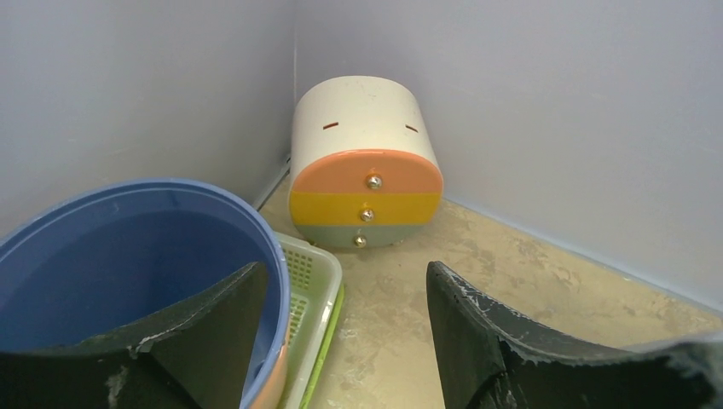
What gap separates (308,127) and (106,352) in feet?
1.62

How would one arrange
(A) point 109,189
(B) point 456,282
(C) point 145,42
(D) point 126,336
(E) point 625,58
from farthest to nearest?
(E) point 625,58
(C) point 145,42
(A) point 109,189
(B) point 456,282
(D) point 126,336

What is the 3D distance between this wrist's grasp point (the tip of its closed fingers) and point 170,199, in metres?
0.28

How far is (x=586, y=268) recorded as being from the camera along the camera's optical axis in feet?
2.34

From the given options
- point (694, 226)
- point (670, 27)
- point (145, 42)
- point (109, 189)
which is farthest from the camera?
point (694, 226)

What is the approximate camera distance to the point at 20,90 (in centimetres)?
29.7

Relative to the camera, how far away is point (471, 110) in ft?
2.04

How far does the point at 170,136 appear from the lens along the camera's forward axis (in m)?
0.47

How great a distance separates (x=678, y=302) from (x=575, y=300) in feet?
0.71

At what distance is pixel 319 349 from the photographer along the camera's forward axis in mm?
480

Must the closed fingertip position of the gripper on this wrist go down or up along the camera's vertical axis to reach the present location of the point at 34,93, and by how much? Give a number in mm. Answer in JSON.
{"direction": "up", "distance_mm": 121}

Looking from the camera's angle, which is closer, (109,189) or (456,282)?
(456,282)

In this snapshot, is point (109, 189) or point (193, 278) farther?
point (193, 278)

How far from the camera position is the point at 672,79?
0.48m

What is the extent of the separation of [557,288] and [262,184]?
23.74 inches

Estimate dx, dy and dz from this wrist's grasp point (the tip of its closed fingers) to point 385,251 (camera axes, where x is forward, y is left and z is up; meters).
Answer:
(0.529, -0.043, -0.056)

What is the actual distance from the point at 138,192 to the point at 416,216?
0.38 metres

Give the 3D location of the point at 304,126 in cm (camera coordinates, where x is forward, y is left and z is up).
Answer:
(53.6, 9.0, 12.0)

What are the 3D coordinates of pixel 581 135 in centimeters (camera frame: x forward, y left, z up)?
(57.9, -34.2, 11.5)

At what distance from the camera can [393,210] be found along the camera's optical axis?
1.838ft

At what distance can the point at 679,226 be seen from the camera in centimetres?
61.9

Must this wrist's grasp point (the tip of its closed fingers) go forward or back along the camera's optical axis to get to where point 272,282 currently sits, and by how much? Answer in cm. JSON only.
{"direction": "forward", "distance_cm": 18.3}

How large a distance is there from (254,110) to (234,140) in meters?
0.06

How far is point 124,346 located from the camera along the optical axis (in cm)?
6.6

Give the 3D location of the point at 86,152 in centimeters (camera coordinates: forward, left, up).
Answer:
(37.0, 28.6, 5.7)

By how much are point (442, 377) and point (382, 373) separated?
0.48 metres

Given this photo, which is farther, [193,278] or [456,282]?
[193,278]
